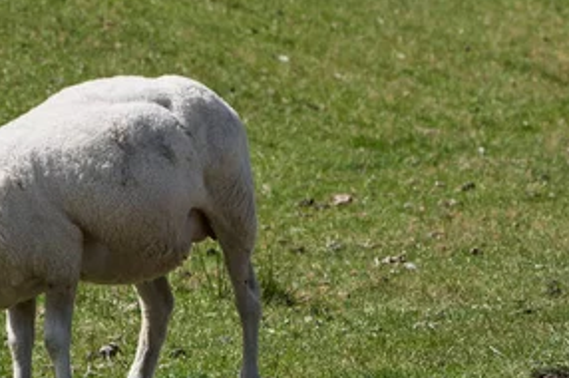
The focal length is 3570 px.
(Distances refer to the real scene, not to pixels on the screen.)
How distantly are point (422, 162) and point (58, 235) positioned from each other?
22.5m

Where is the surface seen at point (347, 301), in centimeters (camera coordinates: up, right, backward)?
(-102, 57, -3224)

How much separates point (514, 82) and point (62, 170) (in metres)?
31.5

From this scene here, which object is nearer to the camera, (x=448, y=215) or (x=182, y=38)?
(x=448, y=215)

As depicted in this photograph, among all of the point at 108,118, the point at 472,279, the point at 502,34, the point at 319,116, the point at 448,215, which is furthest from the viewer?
the point at 502,34

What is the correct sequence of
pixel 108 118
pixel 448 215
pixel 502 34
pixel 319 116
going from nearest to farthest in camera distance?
pixel 108 118 < pixel 448 215 < pixel 319 116 < pixel 502 34

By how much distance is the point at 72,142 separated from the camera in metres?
23.6

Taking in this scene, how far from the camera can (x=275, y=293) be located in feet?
105

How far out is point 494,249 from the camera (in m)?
36.0

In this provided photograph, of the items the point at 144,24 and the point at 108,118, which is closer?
the point at 108,118

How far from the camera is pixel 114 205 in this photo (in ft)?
77.2

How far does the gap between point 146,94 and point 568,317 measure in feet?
21.2

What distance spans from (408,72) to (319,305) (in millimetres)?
22511

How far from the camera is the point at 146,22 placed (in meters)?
52.9

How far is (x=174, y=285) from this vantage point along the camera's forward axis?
110 feet

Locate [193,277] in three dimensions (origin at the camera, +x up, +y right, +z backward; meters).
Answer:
(-0.85, -0.87, -34.12)

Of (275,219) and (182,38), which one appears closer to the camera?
(275,219)

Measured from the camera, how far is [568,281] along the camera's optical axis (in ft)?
107

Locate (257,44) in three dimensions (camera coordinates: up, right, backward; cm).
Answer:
(216, -40, -5342)

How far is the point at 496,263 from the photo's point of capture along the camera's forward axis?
34.7 metres

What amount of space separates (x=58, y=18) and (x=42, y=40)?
1894 mm

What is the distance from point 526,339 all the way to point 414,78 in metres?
25.6

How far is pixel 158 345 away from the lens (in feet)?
83.0
